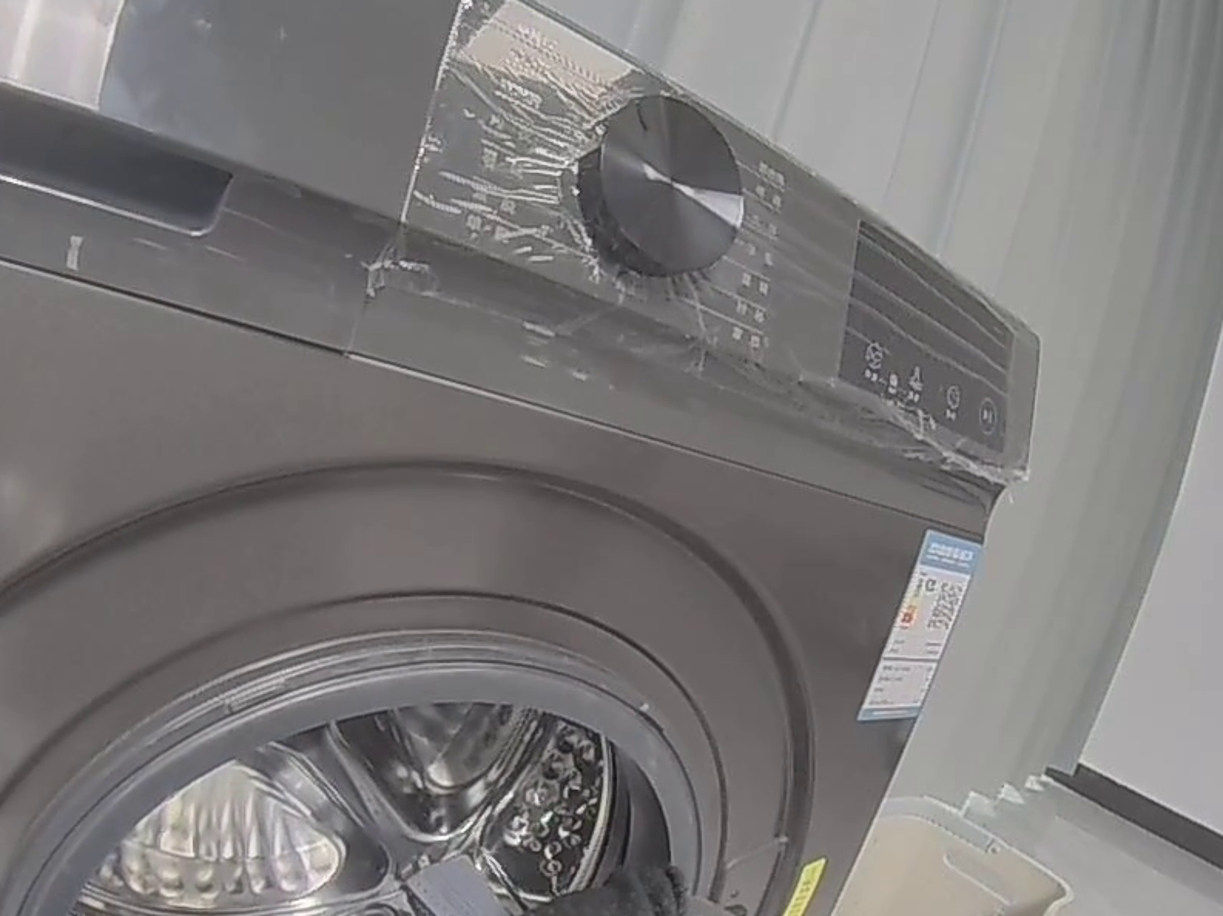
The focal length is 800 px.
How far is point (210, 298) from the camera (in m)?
0.196
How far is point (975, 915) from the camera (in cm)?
89.0
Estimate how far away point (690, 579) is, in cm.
33.2
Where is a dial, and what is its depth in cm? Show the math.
Pixel: (659, 188)
Edge pixels: (634, 98), (684, 275)
Size in the image = √((684 − 634)² + (275 − 98)²) = 184 px
True size ≈ 6.0 cm
Distance = focal length × true size ÷ size in the image = 800 × 6.0 ÷ 184 = 26.1 cm
